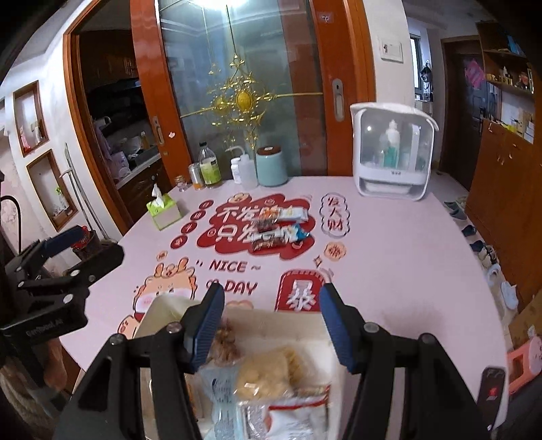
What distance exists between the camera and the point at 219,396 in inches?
8.19

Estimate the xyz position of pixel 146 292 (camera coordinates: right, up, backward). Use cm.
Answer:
(-31.2, -14.7, -43.2)

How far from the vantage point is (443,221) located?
1.534ft

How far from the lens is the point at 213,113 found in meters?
0.716

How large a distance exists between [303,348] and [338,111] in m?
0.720

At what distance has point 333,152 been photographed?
725mm

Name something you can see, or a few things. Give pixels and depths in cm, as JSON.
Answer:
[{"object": "bars", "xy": [289, 233], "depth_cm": 50.2}]

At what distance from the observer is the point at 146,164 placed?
1.489 m

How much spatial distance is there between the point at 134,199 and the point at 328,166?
4.742ft

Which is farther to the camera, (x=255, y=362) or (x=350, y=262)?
(x=350, y=262)

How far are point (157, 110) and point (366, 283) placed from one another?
1.025m

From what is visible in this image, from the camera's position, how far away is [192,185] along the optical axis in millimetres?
894

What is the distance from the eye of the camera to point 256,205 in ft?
2.168

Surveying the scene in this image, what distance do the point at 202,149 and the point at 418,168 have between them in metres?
0.767

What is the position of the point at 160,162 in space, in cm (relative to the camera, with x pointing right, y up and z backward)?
(-103.9, 65.7, -164.7)

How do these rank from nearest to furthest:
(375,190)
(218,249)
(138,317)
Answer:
1. (138,317)
2. (218,249)
3. (375,190)

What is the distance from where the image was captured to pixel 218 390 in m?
0.216

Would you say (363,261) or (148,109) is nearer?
(363,261)
